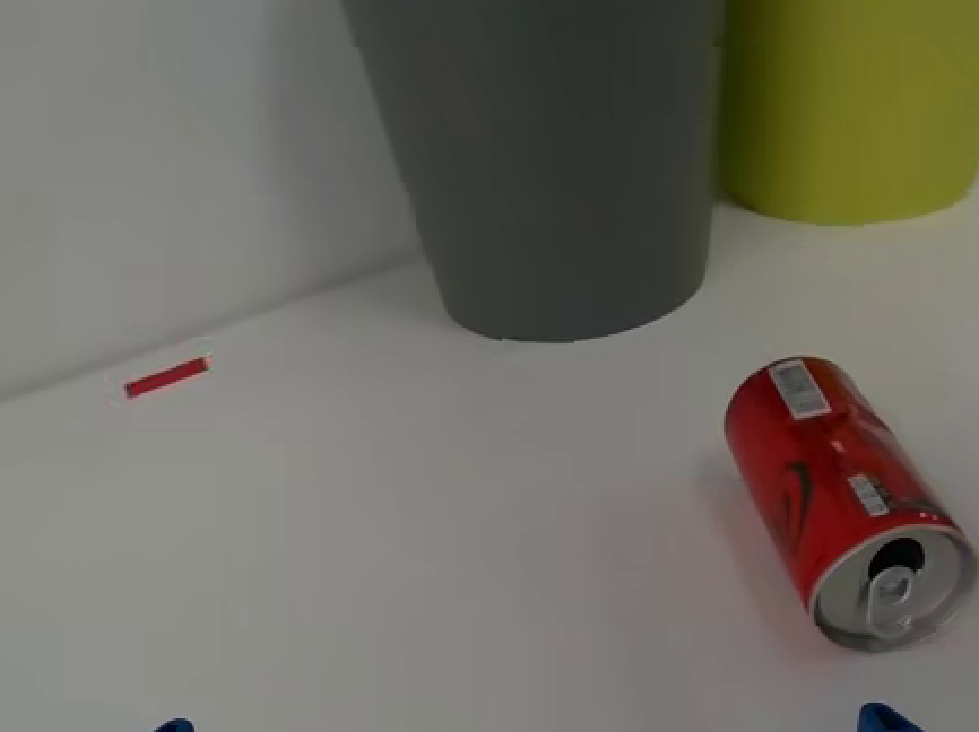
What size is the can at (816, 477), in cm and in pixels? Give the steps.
Physical size: about 11.2 cm
Opposite edges: (746, 379), (930, 636)
Size in the image = sqrt((930 - 746)^2 + (636 - 379)^2) = 316 px
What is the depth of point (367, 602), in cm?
33.3
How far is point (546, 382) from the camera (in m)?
0.445
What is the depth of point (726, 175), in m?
0.587
